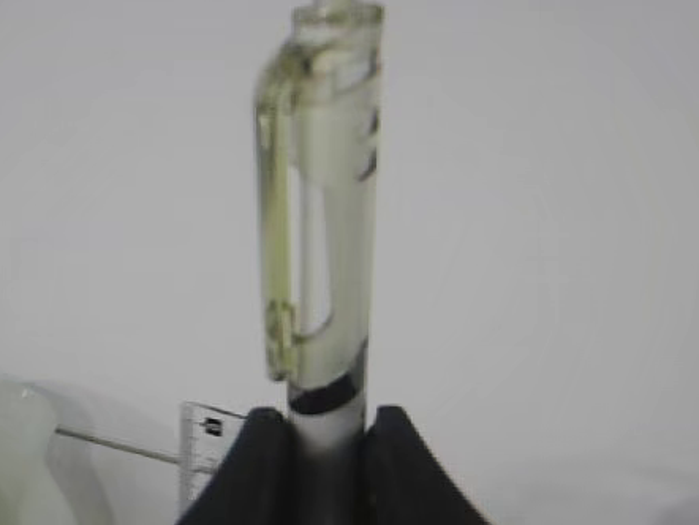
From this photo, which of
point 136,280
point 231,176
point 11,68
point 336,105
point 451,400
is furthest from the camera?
point 11,68

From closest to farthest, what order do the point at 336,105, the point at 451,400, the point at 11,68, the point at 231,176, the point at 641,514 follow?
1. the point at 336,105
2. the point at 641,514
3. the point at 451,400
4. the point at 231,176
5. the point at 11,68

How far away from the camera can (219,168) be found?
55.6 centimetres

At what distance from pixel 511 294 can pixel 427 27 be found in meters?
0.341

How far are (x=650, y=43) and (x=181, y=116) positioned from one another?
14.91 inches

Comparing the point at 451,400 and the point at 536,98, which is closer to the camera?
the point at 451,400

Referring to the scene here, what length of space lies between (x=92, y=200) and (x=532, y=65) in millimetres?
354

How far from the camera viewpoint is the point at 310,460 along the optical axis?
4.30 inches

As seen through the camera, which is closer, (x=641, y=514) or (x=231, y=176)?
(x=641, y=514)

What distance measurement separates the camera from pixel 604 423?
369 mm

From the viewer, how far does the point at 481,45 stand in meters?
0.656

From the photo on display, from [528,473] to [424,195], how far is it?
214 mm

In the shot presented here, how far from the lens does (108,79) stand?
0.674 meters

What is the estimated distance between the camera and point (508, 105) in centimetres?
58.4

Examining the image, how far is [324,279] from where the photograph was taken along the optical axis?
0.101 m

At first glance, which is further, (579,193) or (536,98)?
(536,98)

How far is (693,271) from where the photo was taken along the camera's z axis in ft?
1.439

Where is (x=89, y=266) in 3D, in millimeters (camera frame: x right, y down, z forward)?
(-165, 3, 489)

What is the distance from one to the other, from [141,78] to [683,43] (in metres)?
0.446

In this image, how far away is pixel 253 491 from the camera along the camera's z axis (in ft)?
0.298

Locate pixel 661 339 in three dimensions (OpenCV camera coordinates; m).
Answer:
(0.160, 0.039, 0.404)

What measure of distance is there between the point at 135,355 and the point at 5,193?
21.0 cm

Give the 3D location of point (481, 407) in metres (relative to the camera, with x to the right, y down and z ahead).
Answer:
(0.065, 0.071, 0.382)
